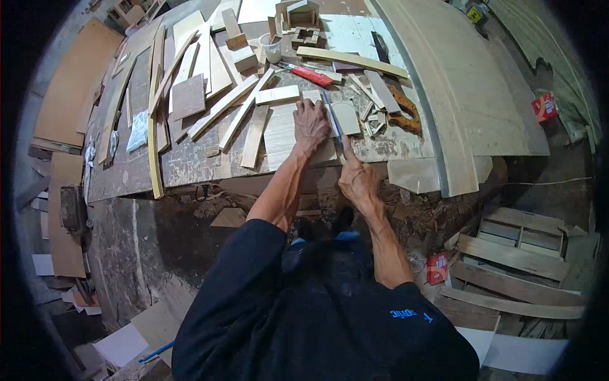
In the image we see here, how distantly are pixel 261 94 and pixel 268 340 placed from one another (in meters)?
0.537

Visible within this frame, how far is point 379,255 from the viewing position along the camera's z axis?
352 millimetres

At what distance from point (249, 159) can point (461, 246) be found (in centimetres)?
167.5

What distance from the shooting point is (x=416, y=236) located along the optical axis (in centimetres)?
134.8

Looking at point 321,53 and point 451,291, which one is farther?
point 451,291

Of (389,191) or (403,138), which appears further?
(389,191)

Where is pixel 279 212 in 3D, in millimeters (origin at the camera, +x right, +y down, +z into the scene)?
(-51, 39, 313)

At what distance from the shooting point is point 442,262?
4.012 feet

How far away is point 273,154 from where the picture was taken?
0.478 meters

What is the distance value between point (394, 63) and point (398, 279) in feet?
2.262

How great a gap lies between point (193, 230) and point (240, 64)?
131.0cm

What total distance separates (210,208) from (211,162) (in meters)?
0.956

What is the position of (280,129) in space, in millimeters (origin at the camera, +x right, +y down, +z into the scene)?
(-81, -153, 482)

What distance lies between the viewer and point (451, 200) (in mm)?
1344

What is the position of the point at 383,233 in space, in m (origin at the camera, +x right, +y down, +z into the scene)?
(0.139, 0.086, 0.351)

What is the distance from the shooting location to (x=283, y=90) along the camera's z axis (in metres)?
0.481

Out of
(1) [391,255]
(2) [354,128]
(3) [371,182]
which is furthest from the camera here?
(2) [354,128]

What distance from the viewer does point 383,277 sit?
335 millimetres

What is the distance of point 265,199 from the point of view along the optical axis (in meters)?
0.311

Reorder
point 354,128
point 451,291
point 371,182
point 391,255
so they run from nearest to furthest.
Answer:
point 391,255, point 371,182, point 354,128, point 451,291

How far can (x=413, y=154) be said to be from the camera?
0.515 m

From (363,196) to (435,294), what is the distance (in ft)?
5.489

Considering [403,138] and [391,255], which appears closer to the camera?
[391,255]
